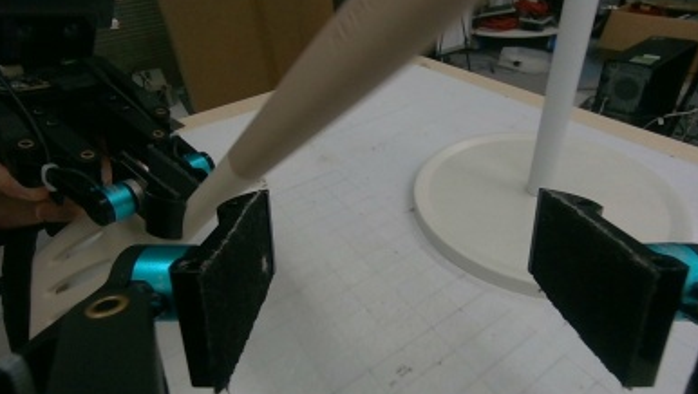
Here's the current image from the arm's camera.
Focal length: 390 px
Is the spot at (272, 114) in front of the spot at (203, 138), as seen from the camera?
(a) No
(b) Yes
(b) Yes
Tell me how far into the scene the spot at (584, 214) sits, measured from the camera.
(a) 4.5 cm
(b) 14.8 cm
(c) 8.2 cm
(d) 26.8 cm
(c) 8.2 cm
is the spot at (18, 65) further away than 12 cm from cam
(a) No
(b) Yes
(b) Yes
